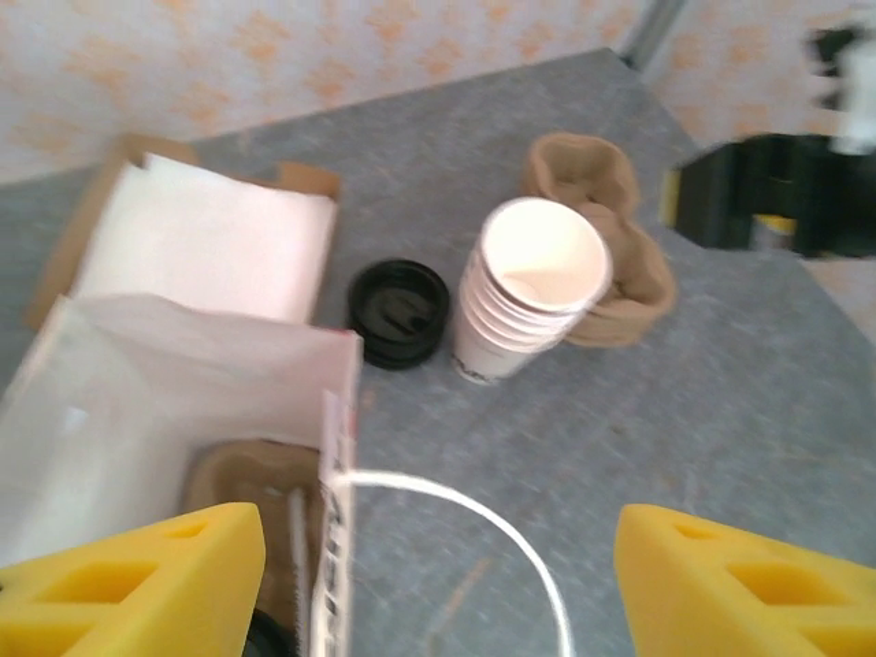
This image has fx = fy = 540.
| the black lid at (397, 300) real width | 3.4in |
| lens-to-black lid at (397, 300) distance | 19.0in |
| lens-to-cardboard box at (296, 177) distance | 20.7in |
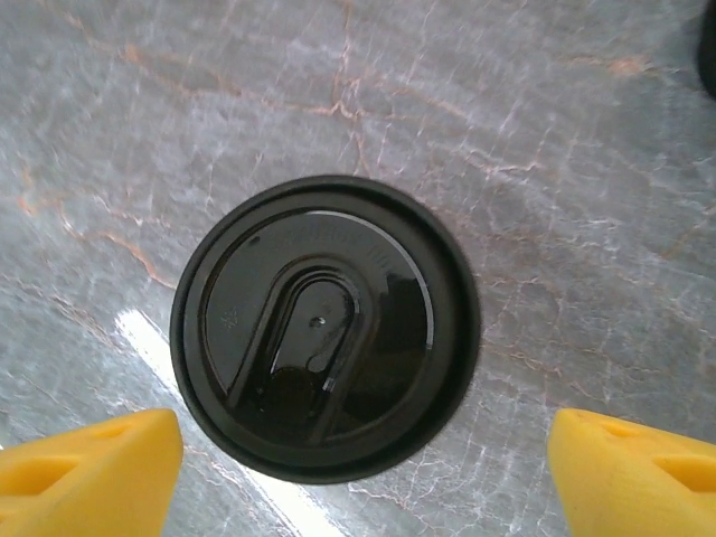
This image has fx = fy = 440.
| lens-to-black lid at (284, 355) distance | 4.8in |
